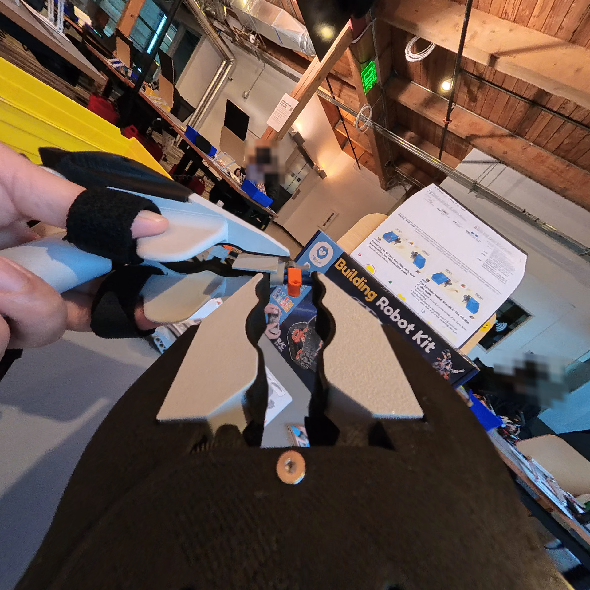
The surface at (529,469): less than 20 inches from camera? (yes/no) No.
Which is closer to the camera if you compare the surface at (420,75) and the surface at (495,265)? Going with the surface at (495,265).
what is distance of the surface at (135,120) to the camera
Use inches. Depth: 127.3 inches.
